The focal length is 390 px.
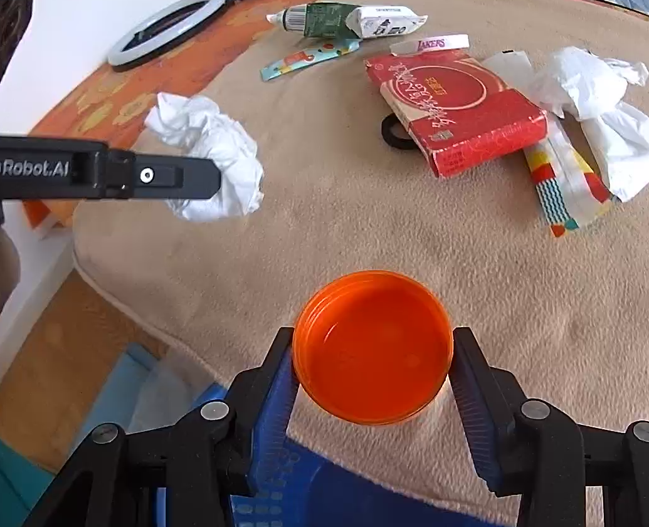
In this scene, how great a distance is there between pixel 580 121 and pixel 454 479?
0.737ft

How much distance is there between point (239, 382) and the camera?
0.094m

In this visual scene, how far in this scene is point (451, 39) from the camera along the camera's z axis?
255 millimetres

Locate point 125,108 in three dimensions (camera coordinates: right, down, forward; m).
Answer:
(-0.275, -0.199, 0.438)

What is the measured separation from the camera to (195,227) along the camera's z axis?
254mm

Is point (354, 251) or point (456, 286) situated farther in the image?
point (354, 251)

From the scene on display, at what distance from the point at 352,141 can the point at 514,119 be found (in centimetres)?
11.3

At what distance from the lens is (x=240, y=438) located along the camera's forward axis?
0.076 meters

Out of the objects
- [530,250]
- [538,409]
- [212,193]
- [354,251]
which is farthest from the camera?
[354,251]

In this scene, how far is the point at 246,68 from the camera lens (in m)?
0.371

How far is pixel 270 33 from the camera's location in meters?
0.416

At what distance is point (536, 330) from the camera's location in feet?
0.529

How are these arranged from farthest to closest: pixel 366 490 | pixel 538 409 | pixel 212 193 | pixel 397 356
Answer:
pixel 366 490, pixel 212 193, pixel 397 356, pixel 538 409

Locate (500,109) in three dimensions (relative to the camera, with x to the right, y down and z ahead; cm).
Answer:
(10.2, -9.1, 19.7)

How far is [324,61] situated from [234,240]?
0.212m

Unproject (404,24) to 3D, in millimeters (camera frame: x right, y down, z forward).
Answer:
(71, -228, 311)

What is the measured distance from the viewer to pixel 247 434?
0.077 meters

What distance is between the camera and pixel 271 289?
213mm

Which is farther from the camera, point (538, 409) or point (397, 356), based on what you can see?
point (397, 356)

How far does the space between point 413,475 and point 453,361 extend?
3.04 inches

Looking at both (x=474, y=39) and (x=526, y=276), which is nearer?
(x=526, y=276)

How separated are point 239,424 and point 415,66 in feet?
0.878

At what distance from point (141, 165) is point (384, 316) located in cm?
10.2
